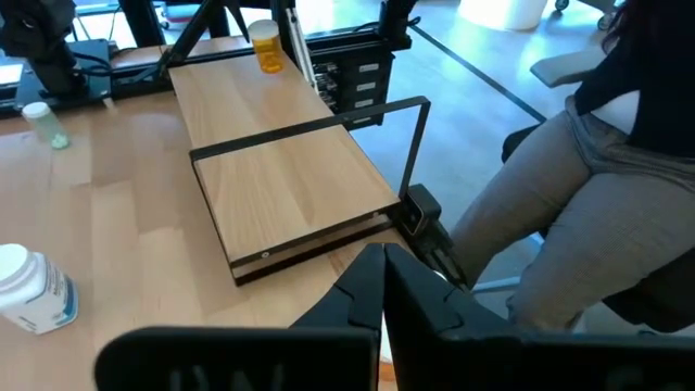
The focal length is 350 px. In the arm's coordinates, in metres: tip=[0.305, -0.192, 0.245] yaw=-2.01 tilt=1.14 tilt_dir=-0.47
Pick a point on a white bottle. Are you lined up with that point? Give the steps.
White bottle: at (37, 289)
Spot straight below the gripper: below the image
Error right in the image ≈ -0.262 m
Error up in the image ≈ 0.090 m
Image right, in the arm's axes = (cos(yaw), sin(yaw)) = (cos(-2.01), sin(-2.01)) = (-0.425, -0.905)
Image up, in the arm's axes = (-sin(yaw), cos(yaw)) = (0.905, -0.425)
Move = error right * image right + error up * image up = -0.262 * (-0.425, -0.905) + 0.090 * (0.905, -0.425) = (0.193, 0.199) m
New position = tip + move = (0.305, -0.192) + (0.193, 0.199) = (0.498, 0.007) m
Distance to move = sqrt(0.193^2 + 0.199^2) = 0.277 m
Lined up (within 0.02 m)? 0.277 >= 0.02, so no
